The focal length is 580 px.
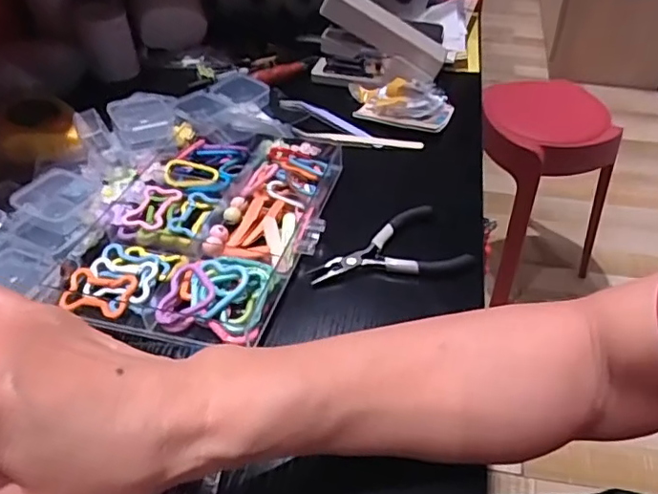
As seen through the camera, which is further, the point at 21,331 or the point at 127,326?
the point at 127,326

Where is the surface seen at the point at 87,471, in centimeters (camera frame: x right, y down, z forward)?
(-8.7, 8.1, 21.8)

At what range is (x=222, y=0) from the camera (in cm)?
68.8

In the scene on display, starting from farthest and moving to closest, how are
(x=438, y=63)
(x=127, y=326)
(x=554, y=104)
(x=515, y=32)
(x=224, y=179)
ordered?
(x=515, y=32), (x=554, y=104), (x=438, y=63), (x=224, y=179), (x=127, y=326)

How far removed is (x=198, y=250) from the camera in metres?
0.418

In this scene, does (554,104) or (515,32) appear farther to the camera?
(515,32)

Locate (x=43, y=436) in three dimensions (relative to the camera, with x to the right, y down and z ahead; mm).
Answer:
(-99, 66, 212)

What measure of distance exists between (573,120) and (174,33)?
0.742 m

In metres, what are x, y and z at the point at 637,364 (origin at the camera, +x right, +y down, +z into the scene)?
(0.159, 0.061, 0.281)

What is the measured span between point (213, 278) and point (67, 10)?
362 millimetres

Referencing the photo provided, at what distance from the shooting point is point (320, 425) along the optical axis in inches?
10.02

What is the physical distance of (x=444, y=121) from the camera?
1.791ft

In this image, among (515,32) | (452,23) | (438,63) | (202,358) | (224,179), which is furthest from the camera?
(515,32)

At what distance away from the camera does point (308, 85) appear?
0.599 meters

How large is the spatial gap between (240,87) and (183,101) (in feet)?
0.187

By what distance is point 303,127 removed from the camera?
54.5cm

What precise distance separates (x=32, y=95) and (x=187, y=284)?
0.812ft

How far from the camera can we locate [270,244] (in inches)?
16.39

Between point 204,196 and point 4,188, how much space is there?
0.149m

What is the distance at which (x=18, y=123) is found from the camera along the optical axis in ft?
1.639

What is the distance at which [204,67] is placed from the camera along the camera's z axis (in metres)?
0.618

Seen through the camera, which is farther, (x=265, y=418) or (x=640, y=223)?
(x=640, y=223)

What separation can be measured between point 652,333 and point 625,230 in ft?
4.338
